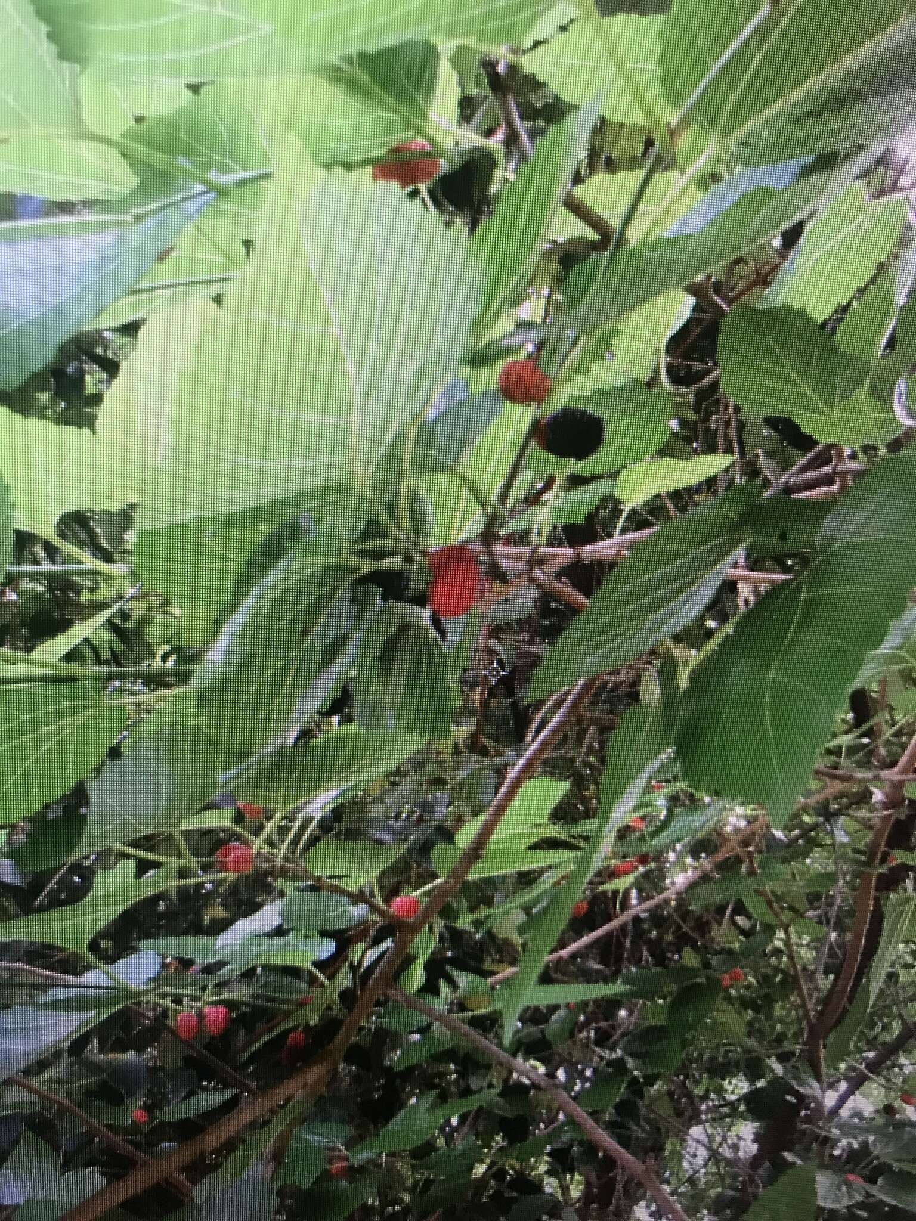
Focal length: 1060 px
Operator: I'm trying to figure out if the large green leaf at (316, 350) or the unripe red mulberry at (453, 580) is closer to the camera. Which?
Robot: large green leaf
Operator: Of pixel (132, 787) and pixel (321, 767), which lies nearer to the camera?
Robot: pixel (132, 787)
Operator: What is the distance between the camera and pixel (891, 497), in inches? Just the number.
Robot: 11.1
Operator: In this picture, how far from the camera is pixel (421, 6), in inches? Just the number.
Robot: 8.9
